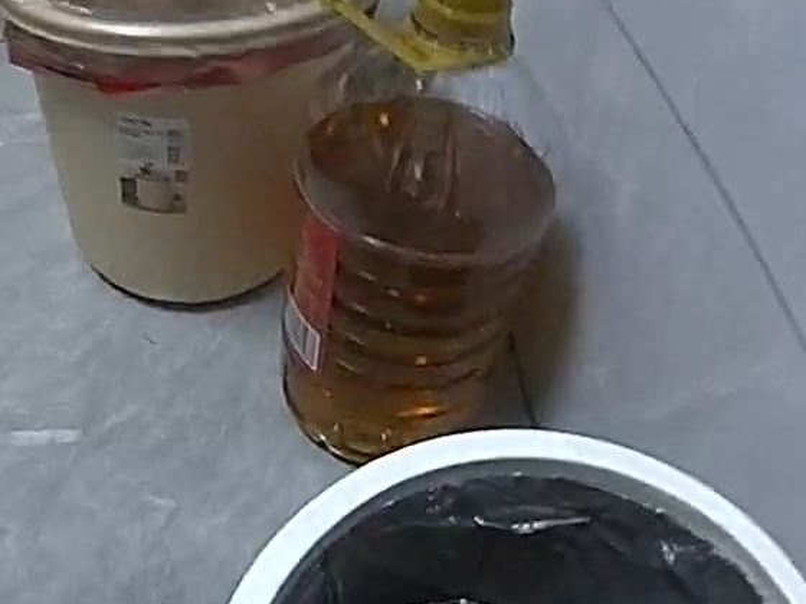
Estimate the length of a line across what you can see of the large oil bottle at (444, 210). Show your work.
Physical size ≈ 14.3 cm
Opposite edges: (303, 197), (552, 221)
Apparent size = √((552 − 303)² + (221 − 197)²) = 250 px
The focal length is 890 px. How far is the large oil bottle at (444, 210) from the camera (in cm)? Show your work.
Depth = focal length × physical size / apparent size = 890 × 14.3 / 250 = 50.9 cm
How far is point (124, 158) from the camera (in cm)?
54.3
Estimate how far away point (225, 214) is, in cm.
59.5
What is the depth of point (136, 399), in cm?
64.3
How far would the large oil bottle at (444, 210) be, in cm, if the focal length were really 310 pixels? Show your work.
Depth = focal length × physical size / apparent size = 310 × 14.3 / 250 = 17.7 cm
